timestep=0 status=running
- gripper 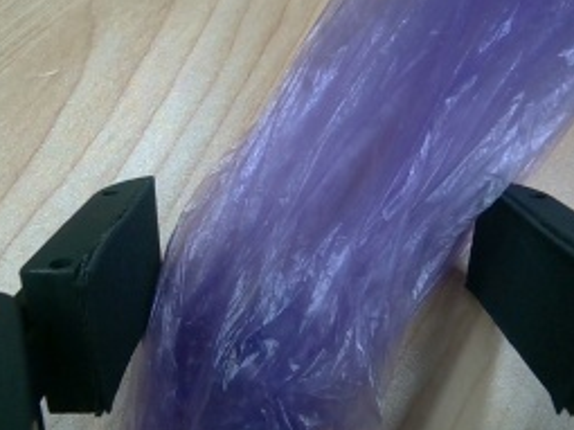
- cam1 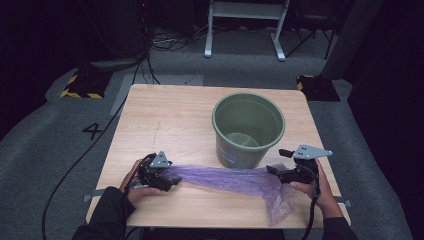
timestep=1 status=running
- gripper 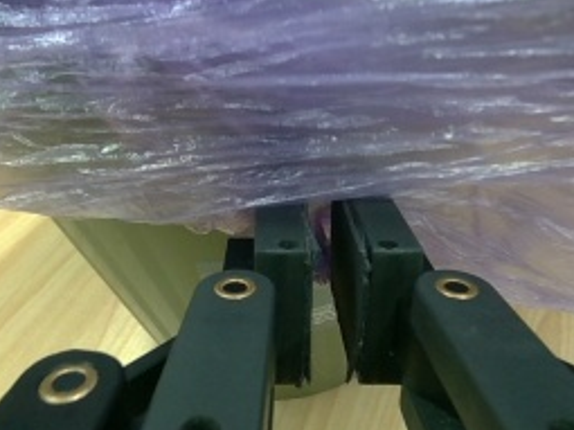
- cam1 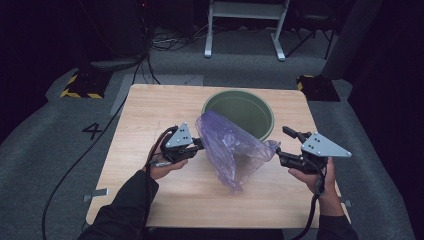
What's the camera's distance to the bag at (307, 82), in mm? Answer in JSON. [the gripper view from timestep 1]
{"result_mm": 89}
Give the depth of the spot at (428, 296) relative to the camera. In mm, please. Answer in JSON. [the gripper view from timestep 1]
{"result_mm": 73}
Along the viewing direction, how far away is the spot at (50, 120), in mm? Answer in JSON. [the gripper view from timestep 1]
{"result_mm": 91}
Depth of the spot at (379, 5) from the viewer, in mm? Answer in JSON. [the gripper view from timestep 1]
{"result_mm": 86}
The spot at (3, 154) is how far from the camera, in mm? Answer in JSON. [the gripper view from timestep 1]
{"result_mm": 93}
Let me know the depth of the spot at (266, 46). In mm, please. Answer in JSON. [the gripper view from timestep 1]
{"result_mm": 87}
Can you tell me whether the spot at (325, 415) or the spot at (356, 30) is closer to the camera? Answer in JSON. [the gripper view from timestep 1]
{"result": "spot at (356, 30)"}
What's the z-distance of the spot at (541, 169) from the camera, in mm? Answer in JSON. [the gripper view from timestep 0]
{"result_mm": 111}
